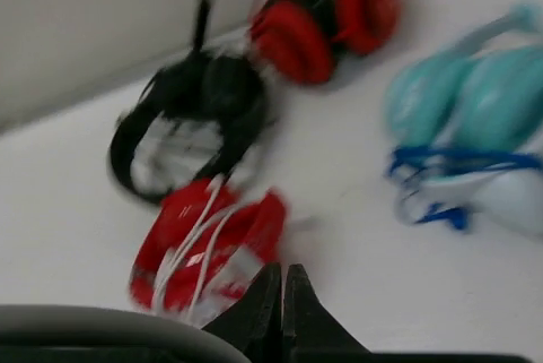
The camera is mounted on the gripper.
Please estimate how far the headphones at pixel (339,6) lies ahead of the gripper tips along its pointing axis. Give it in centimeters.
About 31.7 cm
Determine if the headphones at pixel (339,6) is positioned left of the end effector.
No
